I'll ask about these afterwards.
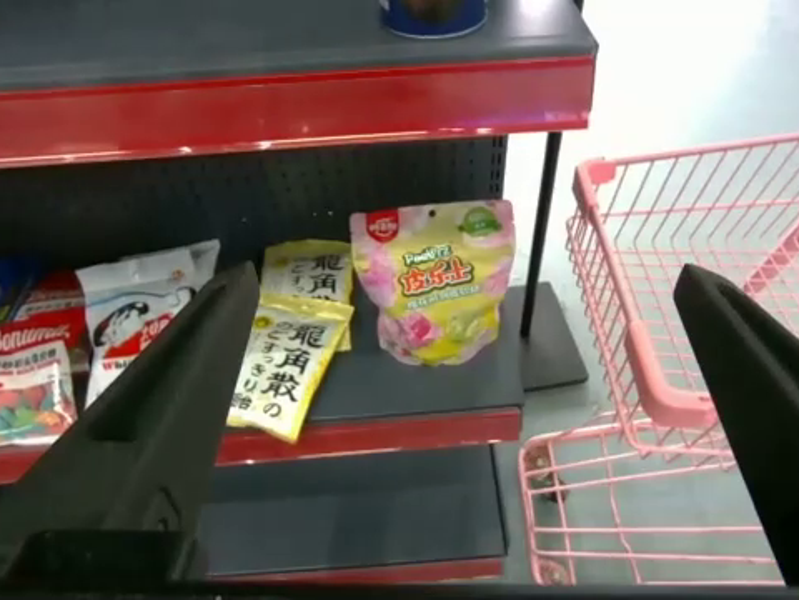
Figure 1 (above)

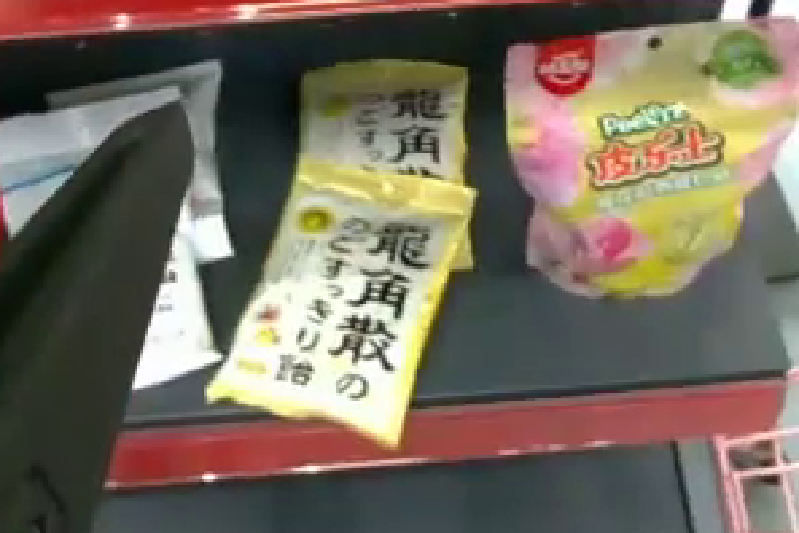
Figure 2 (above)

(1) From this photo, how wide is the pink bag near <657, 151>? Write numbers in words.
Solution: sixteen centimetres
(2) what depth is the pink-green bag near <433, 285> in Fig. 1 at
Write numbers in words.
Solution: fifty-nine centimetres
